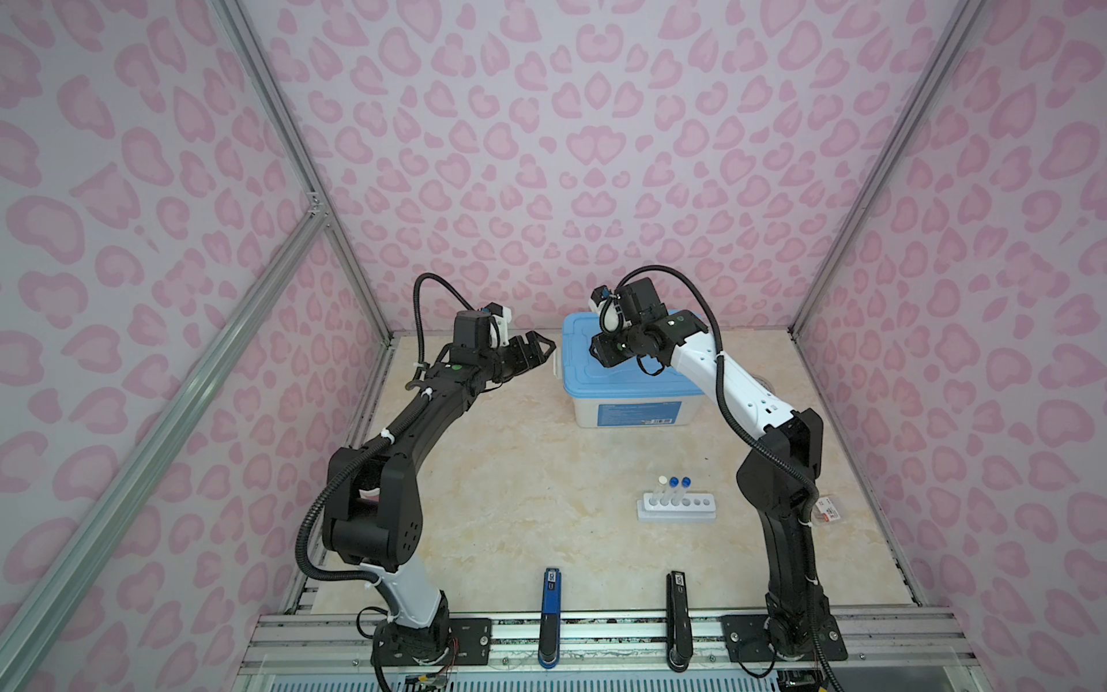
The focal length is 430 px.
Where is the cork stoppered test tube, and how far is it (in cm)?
(662, 480), 76.9 cm
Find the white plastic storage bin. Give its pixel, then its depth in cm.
(667, 411), 95.6 cm
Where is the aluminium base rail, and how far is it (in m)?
(287, 643), 0.762 m
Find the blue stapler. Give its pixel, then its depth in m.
(550, 615), 0.763 m
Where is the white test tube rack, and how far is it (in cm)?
(694, 507), 85.8 cm
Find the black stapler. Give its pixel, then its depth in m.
(679, 650), 0.689 m
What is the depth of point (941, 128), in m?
0.79
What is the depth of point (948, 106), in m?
0.77
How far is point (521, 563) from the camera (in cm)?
83.6
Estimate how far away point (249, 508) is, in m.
0.76
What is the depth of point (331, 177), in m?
0.93
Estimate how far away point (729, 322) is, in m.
1.25
